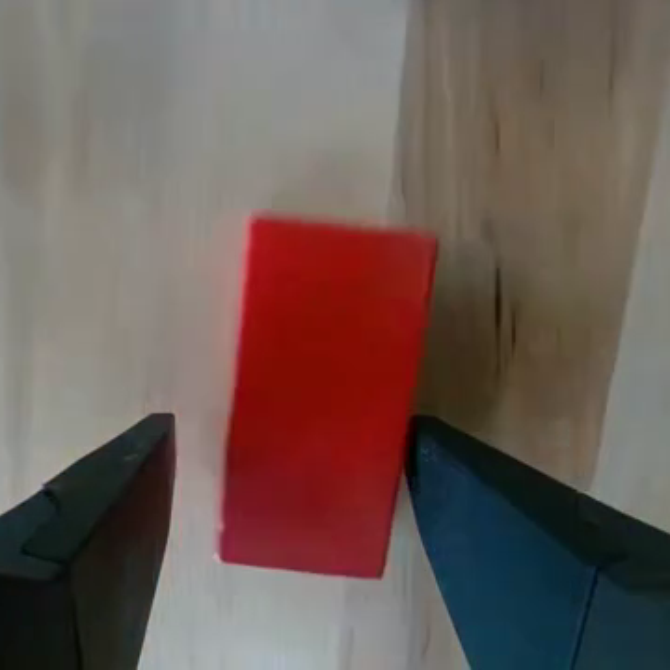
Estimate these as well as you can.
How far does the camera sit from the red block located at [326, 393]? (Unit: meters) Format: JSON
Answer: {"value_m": 0.094}
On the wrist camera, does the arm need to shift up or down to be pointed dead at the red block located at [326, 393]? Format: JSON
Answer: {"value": "up"}
